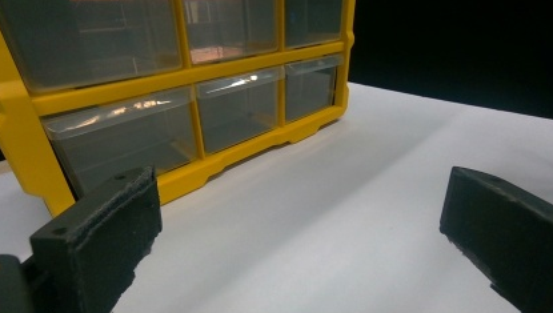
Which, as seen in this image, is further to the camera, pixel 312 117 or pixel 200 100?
pixel 312 117

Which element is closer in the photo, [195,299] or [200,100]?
[195,299]

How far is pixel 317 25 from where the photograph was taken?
367 mm

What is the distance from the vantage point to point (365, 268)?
0.219 meters

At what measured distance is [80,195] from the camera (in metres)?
0.242

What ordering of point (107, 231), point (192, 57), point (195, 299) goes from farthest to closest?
point (192, 57)
point (195, 299)
point (107, 231)

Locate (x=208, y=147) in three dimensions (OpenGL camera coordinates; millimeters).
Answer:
(-74, 10, -315)

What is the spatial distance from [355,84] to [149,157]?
49.1cm

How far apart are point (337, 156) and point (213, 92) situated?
0.173 m

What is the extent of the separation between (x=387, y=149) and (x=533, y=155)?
0.595 ft

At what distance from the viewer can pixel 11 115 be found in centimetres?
18.2

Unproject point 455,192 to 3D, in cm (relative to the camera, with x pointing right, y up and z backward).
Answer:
(4.8, -1.0, -7.7)

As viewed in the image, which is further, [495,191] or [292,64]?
[292,64]

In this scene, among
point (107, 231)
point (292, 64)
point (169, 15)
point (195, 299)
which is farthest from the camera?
point (292, 64)

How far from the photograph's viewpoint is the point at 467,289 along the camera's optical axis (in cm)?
20.3

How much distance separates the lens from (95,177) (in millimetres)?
246

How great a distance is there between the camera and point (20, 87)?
18.2 centimetres

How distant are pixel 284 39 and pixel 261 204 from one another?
18.9 centimetres

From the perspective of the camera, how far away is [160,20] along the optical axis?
9.29 inches

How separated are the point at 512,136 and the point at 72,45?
20.67 inches

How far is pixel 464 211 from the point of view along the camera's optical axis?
0.074m

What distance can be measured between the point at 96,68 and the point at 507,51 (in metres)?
0.626

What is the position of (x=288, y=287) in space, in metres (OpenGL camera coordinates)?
(0.009, -0.093, -0.206)
